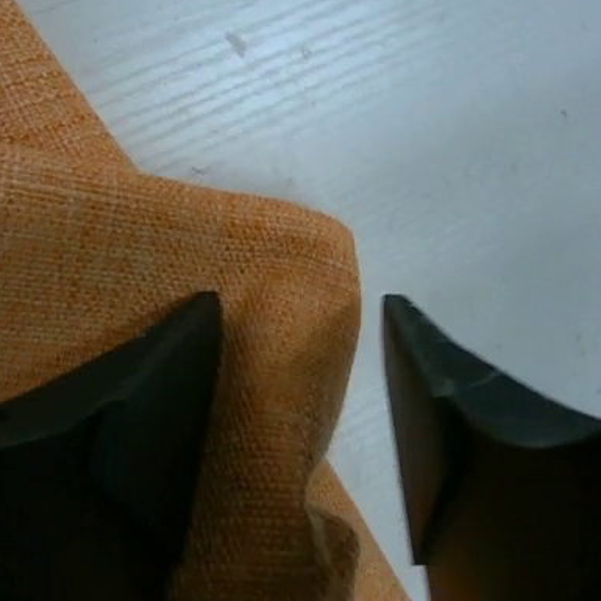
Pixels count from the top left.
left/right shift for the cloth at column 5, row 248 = 6.0 cm left
